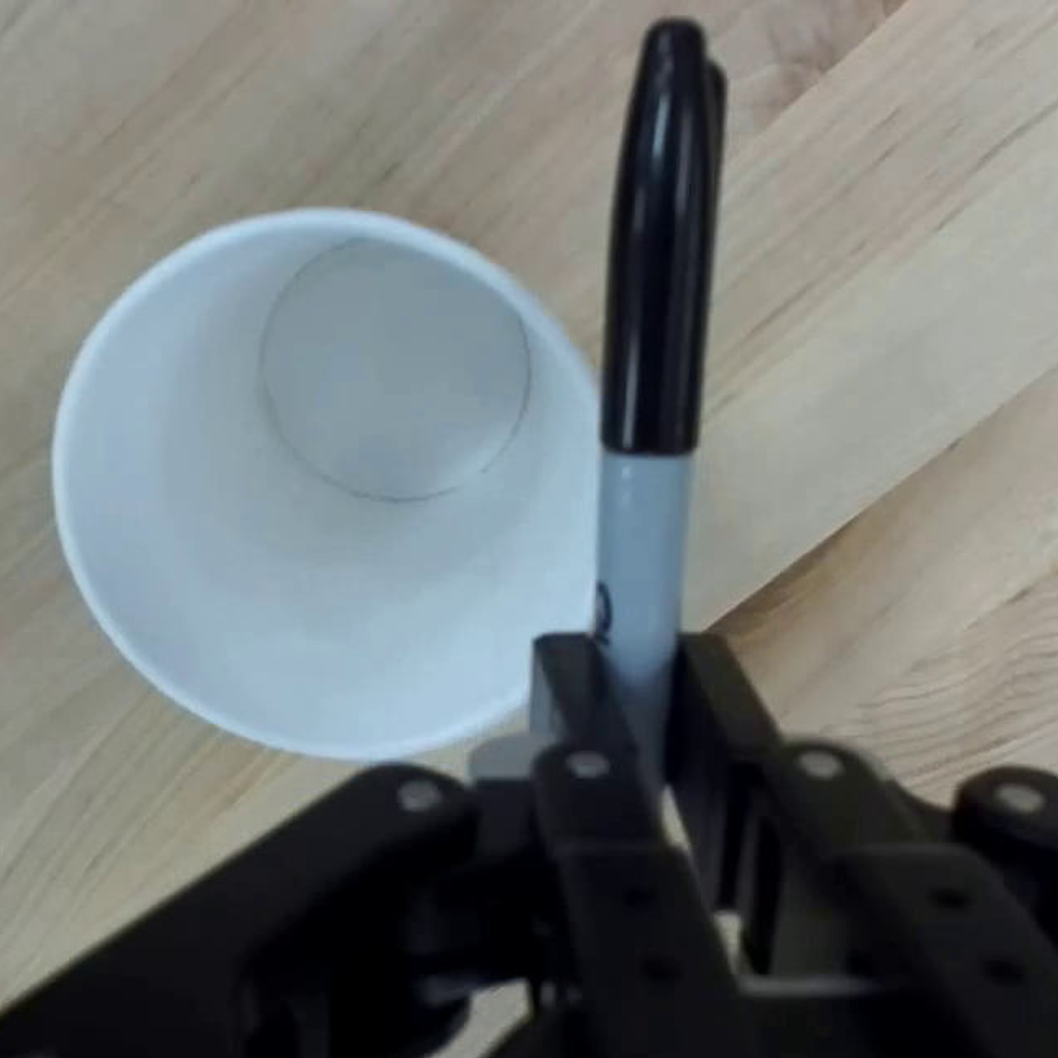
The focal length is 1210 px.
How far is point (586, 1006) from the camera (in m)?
0.085
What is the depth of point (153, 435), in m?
0.202
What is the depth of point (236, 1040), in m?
0.090
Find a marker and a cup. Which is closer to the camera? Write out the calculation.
Marker: at (663, 216), depth ≈ 14.4 cm
Cup: at (326, 450), depth ≈ 29.5 cm
Depths: 14.4 < 29.5
Answer: marker
